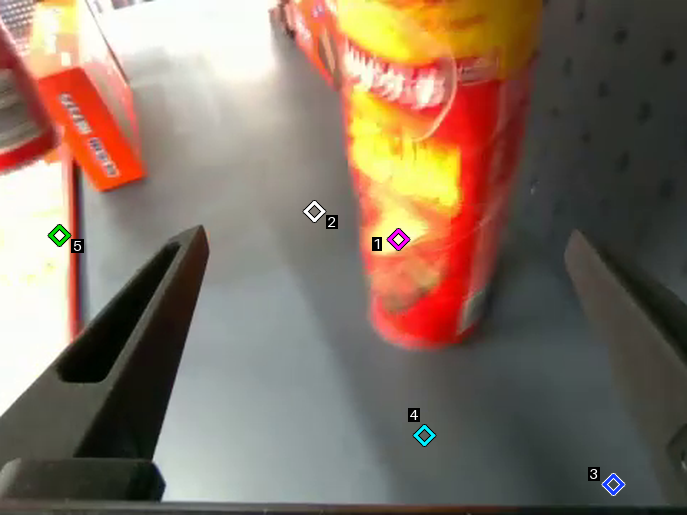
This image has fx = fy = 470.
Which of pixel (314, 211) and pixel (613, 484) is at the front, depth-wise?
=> Of the two, pixel (314, 211) and pixel (613, 484), the one nearest the camera is pixel (613, 484).
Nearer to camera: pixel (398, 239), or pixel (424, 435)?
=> Looking at pixel (398, 239) and pixel (424, 435), the camera sits closer to pixel (398, 239).
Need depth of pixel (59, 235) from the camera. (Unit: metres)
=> From the lens, pixel (59, 235) is about 0.379 metres away.
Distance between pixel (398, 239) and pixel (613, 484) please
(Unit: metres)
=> The distance separating pixel (398, 239) and pixel (613, 484) is roughly 0.158 metres.
